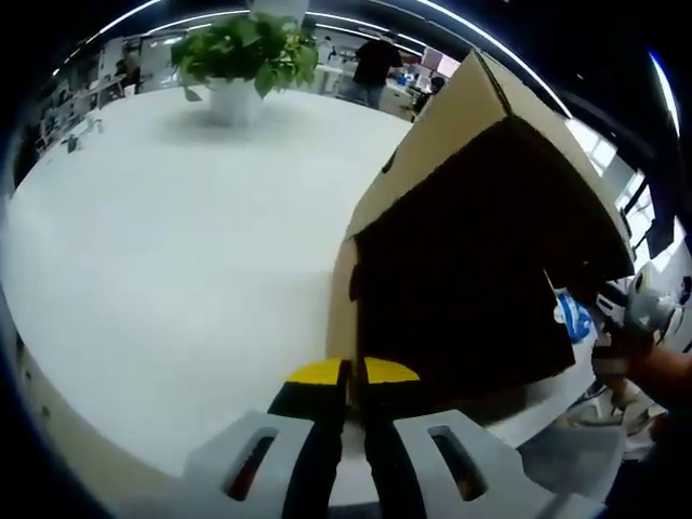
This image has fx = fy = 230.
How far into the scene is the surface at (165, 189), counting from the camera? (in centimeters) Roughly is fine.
I'd estimate 25 centimeters.
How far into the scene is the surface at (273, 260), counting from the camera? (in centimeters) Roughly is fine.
I'd estimate 24 centimeters.
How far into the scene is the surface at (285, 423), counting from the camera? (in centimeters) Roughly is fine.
I'd estimate 6 centimeters.
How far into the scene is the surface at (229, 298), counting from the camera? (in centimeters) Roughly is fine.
I'd estimate 19 centimeters.
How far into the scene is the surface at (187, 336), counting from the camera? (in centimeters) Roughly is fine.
I'd estimate 16 centimeters.
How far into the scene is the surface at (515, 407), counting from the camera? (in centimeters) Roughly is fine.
I'd estimate 20 centimeters.
